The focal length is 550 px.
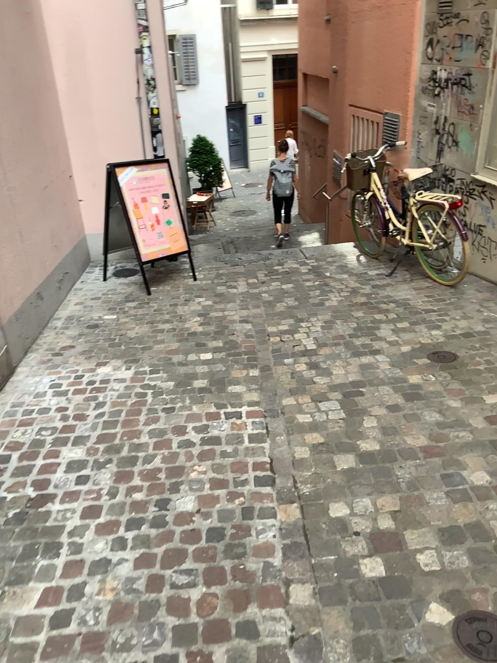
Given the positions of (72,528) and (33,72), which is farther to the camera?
(33,72)

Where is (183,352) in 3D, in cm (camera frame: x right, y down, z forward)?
(-43, 19, 370)

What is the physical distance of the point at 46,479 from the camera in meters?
2.48

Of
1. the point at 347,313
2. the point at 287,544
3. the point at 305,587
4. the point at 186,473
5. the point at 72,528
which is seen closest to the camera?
the point at 305,587

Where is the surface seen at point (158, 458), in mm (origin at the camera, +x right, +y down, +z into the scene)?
(-424, 635, 2607)

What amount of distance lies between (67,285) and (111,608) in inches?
138

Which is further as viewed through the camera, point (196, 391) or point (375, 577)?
point (196, 391)

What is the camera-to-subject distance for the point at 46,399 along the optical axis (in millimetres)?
3182

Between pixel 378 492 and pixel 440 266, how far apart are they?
2824 millimetres

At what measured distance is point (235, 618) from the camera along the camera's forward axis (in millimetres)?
1747

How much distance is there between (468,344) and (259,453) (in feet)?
5.58

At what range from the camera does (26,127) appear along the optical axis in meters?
4.05

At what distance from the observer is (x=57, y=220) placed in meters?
4.73

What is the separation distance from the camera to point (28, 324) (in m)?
3.79

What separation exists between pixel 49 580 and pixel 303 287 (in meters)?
3.40

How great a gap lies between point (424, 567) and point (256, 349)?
2003mm

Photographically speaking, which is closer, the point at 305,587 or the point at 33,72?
the point at 305,587

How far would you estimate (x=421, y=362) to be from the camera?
3.34m

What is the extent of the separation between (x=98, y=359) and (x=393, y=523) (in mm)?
2236

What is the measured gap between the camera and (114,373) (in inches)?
136

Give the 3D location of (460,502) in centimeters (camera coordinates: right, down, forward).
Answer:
(84, 70, 217)

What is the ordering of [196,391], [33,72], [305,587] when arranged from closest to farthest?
1. [305,587]
2. [196,391]
3. [33,72]

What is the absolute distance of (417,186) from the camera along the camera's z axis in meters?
4.62
